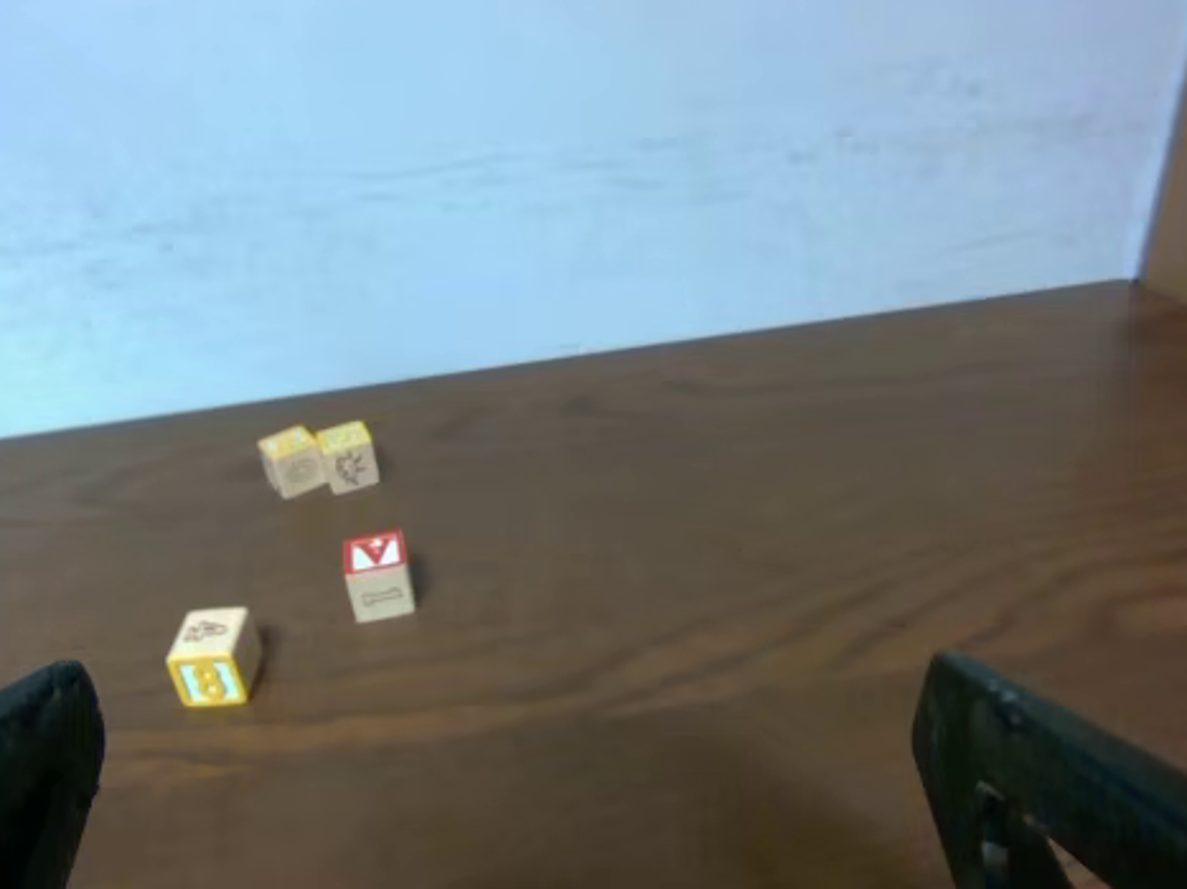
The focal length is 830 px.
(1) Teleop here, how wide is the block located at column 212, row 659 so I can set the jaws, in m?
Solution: 0.040
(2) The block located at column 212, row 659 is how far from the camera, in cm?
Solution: 35.4
